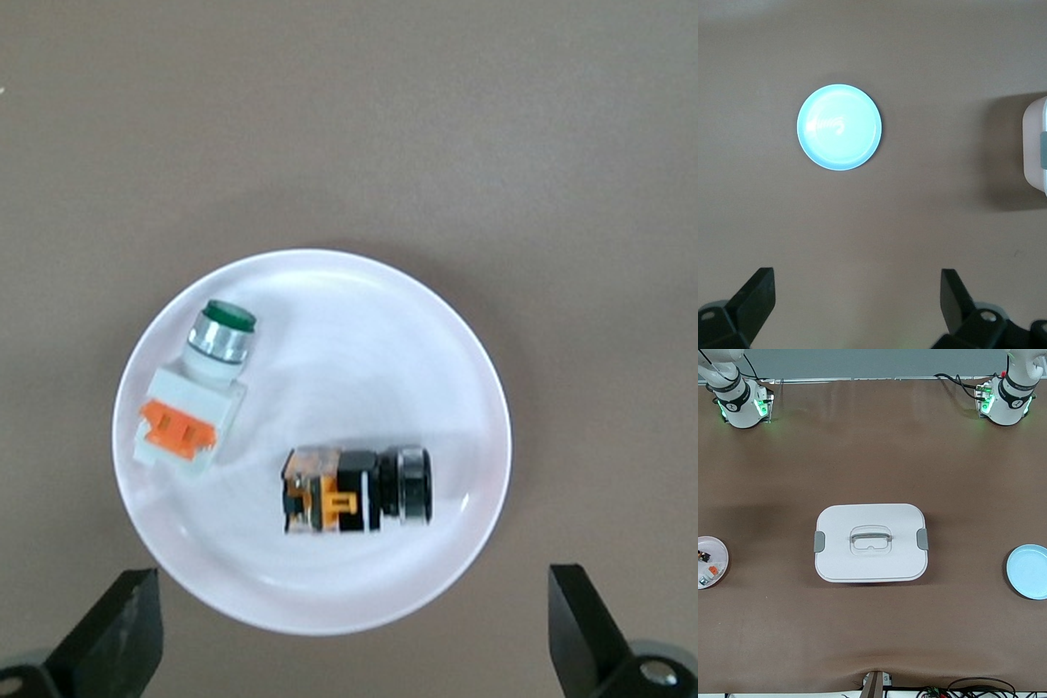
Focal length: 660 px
How much distance separates the camera from the point at x=199, y=89? No need to be exact. Use a full sentence.
Answer: From the lens, the point at x=199, y=89 is about 30cm away.
Depth to the orange switch at x=354, y=490, please. No need to be exact. Use a full sentence.
Answer: The z-distance from the camera to the orange switch at x=354, y=490 is 29cm.
What's the length of the vector from the orange switch at x=354, y=490 to the point at x=673, y=473? No need to be exact. Use a full sentence.
Answer: Going straight from the orange switch at x=354, y=490 to the point at x=673, y=473 covers 16cm.
Camera-to-point at x=218, y=317 range? No need to be exact. Use a full sentence.
Answer: The depth at the point at x=218, y=317 is 29cm.
What's the depth of the point at x=234, y=89 in this frame? No need to be exact. Use a full sentence.
Answer: Measured from the camera, the point at x=234, y=89 is 30cm away.
Distance between the point at x=666, y=625 and the point at x=234, y=89 please
No need to be exact. Use a full sentence.
Answer: The 3D distance between the point at x=666, y=625 and the point at x=234, y=89 comes to 34cm.
So how far away from us is the point at x=385, y=348 in this picture? No need to be exact. Use a full sentence.
Answer: From the lens, the point at x=385, y=348 is about 31cm away.
